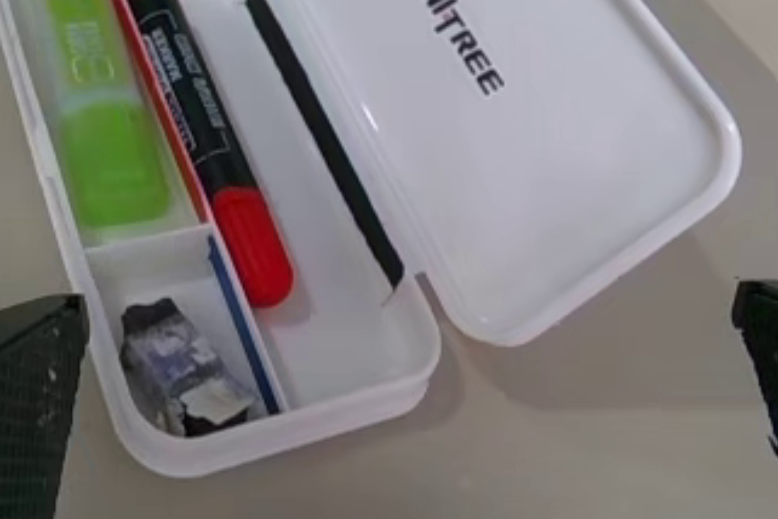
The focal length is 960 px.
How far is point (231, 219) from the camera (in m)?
0.27
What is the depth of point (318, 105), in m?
0.31
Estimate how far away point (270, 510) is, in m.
0.24
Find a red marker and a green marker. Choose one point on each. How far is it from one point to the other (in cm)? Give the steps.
Red marker: at (197, 112), depth ~ 28.5 cm
Green marker: at (105, 141), depth ~ 27.7 cm
Difference in the image plane ~ 2.7 cm
Depth difference = 28.5 - 27.7 = 0.8 cm
Total distance = sqrt(difference in the image plane**2 + depth difference**2) = sqrt(2.7**2 + 0.8**2) = 2.8 cm
